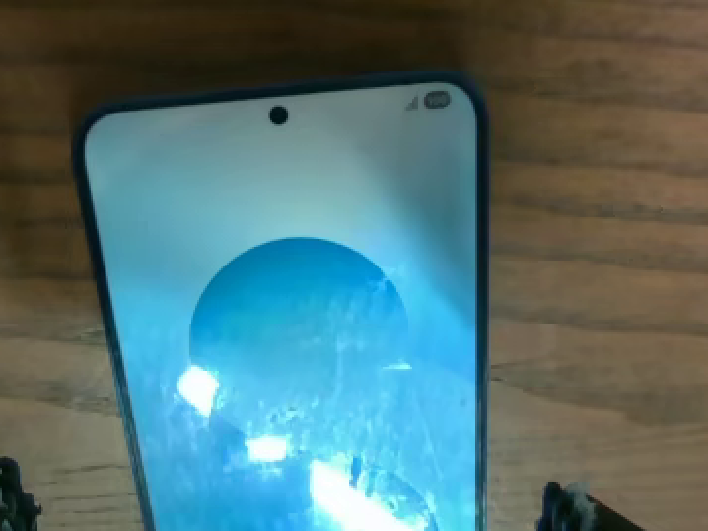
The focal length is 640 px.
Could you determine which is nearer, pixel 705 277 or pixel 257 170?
pixel 257 170

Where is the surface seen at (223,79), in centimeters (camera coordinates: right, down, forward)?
(-2.5, -3.5, 12.0)

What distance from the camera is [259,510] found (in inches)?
5.30

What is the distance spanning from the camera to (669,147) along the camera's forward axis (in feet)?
0.445

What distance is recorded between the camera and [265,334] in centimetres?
12.4

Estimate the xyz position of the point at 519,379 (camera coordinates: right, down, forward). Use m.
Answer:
(0.036, 0.026, 0.145)

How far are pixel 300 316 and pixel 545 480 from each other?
74 mm

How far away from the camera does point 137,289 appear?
4.67 inches

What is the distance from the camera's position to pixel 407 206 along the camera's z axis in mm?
121

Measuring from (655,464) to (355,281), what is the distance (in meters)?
0.089

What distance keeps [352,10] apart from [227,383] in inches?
2.94

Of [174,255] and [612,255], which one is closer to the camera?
[174,255]

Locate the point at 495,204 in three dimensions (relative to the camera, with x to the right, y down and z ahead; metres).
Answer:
(0.028, -0.012, 0.134)

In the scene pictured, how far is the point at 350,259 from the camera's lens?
12.3 cm

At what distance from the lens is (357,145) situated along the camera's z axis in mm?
117

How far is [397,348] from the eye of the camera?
0.129 metres

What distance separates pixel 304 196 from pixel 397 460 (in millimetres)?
60

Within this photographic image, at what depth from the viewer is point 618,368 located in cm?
14.7

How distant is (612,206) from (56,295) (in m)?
0.115

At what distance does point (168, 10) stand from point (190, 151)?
2.6 cm

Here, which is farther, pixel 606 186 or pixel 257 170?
pixel 606 186
